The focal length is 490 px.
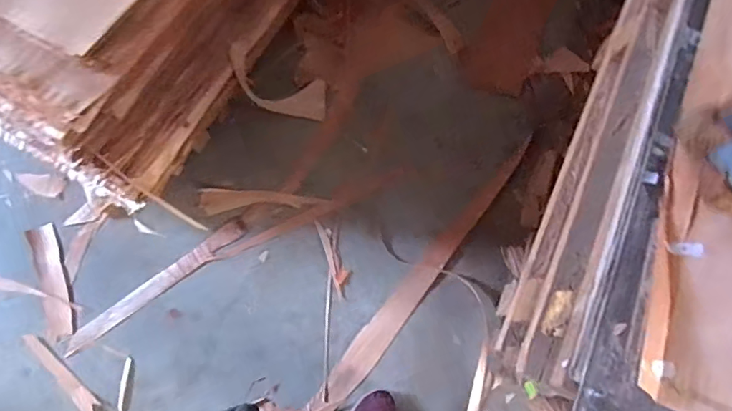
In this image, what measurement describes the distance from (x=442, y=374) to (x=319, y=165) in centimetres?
61.7

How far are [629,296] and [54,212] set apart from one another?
1.31 m

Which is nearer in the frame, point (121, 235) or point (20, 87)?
point (20, 87)

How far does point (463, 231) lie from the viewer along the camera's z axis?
1.29m

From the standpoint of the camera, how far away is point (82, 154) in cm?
91.7

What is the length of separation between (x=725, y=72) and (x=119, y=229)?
4.111ft

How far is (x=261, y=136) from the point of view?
131.8 cm

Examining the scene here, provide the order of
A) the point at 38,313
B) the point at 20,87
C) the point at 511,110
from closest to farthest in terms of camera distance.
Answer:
the point at 20,87 < the point at 38,313 < the point at 511,110

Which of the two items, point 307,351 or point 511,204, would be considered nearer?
point 307,351

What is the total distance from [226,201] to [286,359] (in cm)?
43.0

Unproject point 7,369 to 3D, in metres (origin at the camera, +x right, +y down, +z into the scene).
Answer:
(-0.845, 0.386, 1.159)

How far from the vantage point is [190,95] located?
1.09 metres

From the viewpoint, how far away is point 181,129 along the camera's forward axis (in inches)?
44.36

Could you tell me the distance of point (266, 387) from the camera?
1175 mm

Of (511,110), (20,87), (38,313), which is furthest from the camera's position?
(511,110)

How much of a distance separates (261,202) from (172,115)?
325 millimetres

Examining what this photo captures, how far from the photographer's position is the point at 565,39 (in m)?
1.46

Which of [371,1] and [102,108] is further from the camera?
[371,1]

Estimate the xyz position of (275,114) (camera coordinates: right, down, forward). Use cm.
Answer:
(-24.5, -24.5, 133.2)

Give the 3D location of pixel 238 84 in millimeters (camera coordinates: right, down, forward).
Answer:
(-317, -303, 1228)

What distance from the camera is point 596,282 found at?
56.0cm

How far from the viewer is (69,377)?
1.17m

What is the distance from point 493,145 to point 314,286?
61.6 centimetres
